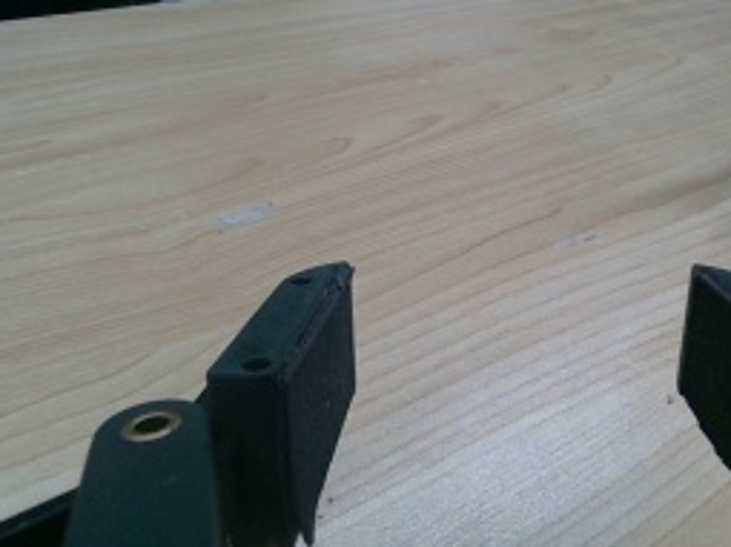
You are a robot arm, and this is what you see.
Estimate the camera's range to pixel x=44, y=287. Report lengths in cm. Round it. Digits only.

22

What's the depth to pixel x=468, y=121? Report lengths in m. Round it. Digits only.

0.30

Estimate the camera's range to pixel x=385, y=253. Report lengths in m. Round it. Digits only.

0.23

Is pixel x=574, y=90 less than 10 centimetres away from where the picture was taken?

No

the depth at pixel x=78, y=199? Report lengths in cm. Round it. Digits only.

26

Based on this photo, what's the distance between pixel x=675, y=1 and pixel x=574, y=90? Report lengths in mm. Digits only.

213

